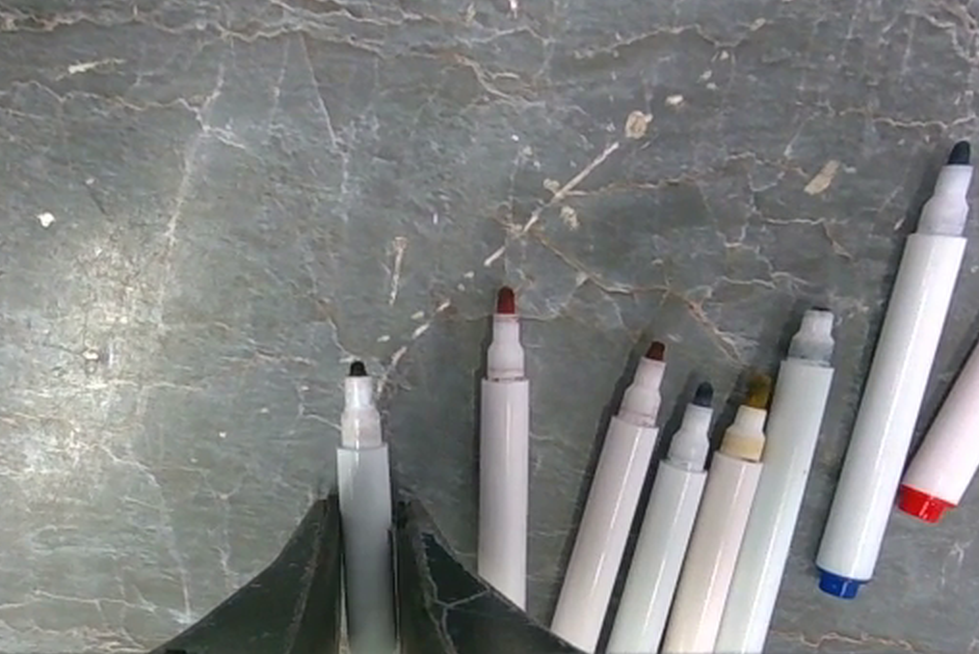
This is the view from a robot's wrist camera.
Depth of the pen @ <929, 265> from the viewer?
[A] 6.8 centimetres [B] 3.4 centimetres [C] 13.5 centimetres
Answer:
C
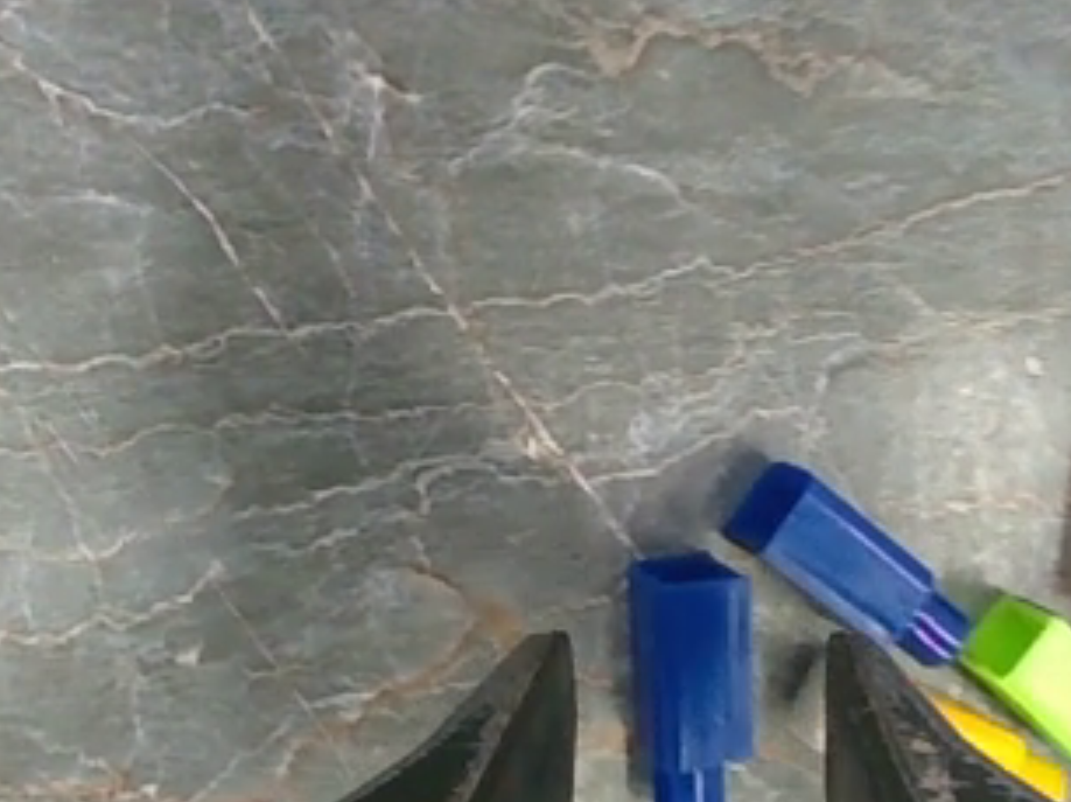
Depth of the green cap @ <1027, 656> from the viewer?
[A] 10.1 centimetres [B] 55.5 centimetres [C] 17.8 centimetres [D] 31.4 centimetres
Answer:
C
